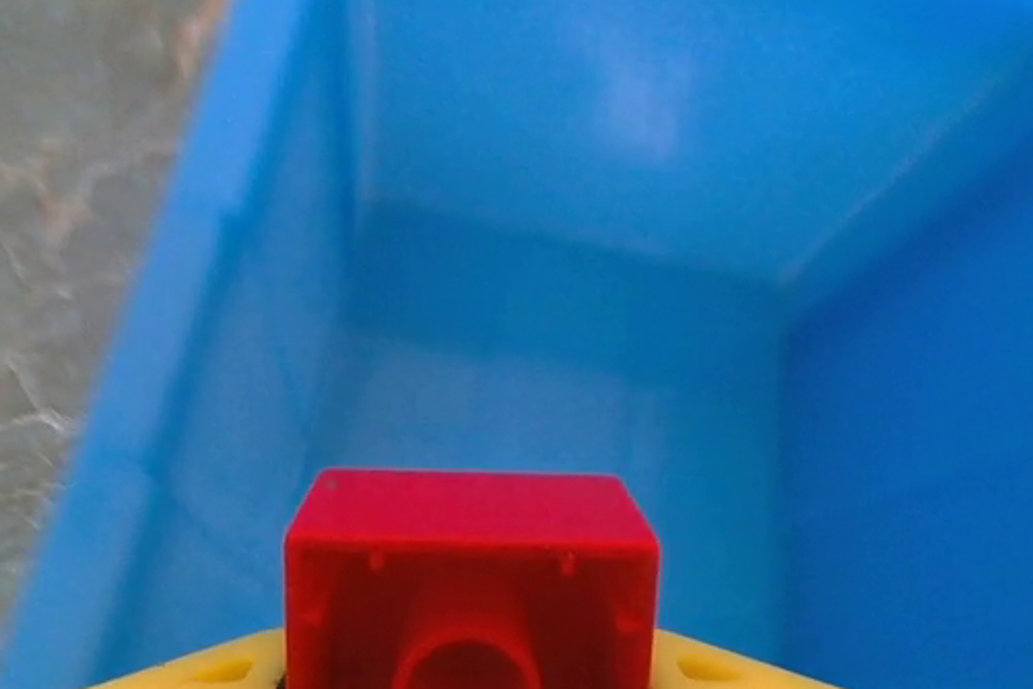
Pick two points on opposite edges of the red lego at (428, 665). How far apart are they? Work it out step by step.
True size: about 3.1 cm
Edge pixels: (289, 665), (648, 665)
Size in pixels = 648 - 289 = 359 px
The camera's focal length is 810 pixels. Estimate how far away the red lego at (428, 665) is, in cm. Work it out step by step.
Distance = focal length * true size / size in pixels = 810 * 3.1 / 359 = 7.0 cm
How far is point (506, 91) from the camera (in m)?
0.185
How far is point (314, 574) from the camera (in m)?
0.071
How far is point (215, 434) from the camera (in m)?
0.120
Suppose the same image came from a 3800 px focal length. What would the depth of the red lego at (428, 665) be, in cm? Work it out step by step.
Distance = focal length * true size / size in pixels = 3800 * 3.1 / 359 = 32.8 cm
